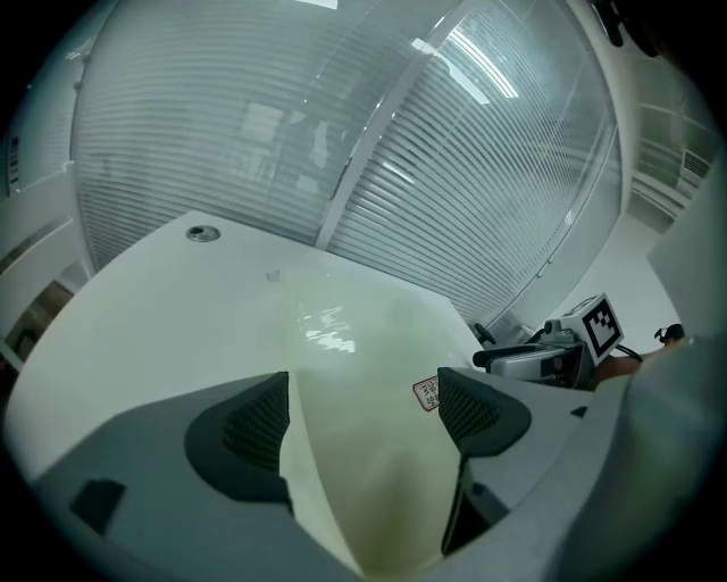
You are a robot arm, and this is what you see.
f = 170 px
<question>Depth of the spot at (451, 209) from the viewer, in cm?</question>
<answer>Approximately 45.1 cm.</answer>
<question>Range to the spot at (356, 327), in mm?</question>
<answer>It's roughly 270 mm from the lens.</answer>
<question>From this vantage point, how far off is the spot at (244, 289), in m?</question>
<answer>Depth: 0.214 m.</answer>
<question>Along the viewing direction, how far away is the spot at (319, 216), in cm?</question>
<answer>40.3 cm, roughly.</answer>
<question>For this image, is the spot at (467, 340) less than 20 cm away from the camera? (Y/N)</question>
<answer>N.</answer>
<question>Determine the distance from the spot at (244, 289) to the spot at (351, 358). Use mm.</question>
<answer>About 179 mm apart.</answer>
